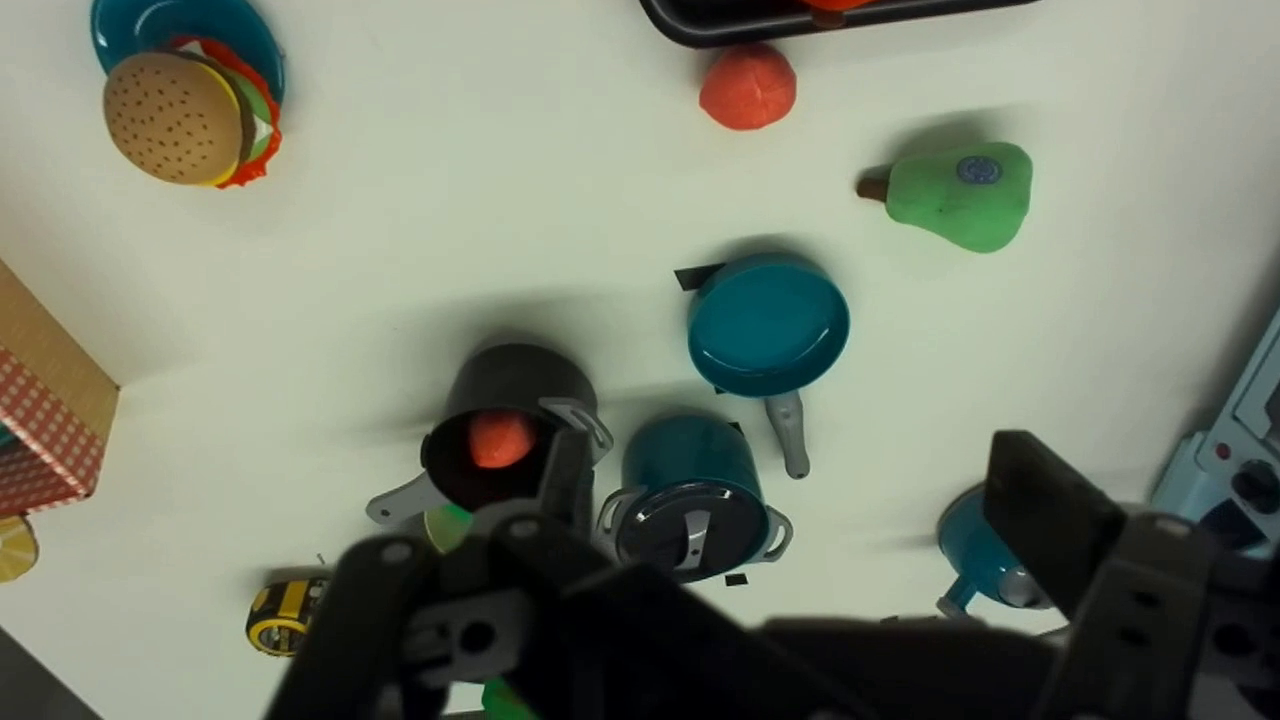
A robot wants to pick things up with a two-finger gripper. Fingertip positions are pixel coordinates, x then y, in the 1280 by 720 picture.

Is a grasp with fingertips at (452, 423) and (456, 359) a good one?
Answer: Yes

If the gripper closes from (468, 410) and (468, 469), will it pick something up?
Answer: No

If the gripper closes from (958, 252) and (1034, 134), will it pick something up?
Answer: Yes

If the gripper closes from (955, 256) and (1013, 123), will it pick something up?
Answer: Yes

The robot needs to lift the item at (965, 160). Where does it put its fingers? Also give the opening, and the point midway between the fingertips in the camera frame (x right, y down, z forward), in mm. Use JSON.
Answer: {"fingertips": [[918, 243], [986, 120]], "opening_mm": 82, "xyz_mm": [189, -108, 451]}

